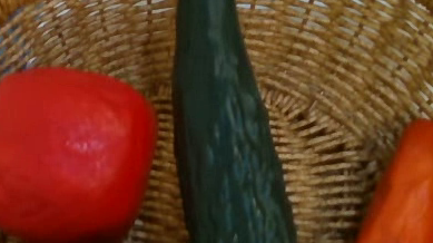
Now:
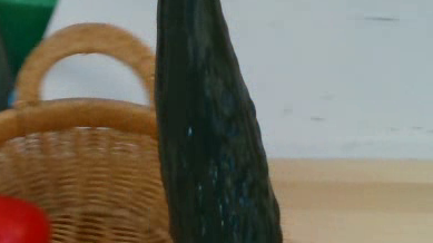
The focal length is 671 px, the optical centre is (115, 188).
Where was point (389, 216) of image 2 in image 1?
out of view
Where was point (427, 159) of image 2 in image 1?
out of view
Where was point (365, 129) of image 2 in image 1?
out of view
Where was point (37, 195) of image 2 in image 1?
[113, 69]
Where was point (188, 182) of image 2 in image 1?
moved
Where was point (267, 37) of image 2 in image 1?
out of view
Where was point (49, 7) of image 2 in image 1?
out of view
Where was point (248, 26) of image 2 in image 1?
out of view
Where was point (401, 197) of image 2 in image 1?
out of view
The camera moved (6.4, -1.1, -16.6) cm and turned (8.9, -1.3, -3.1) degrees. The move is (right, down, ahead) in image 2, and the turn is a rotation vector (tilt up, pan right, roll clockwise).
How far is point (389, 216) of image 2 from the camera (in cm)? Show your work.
Same point in image 1: out of view, so can't triangulate
Depth by eye ≈ 47.0 cm
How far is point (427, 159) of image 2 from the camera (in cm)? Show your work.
Same point in image 1: out of view, so can't triangulate
Depth by eye ≈ 49.0 cm
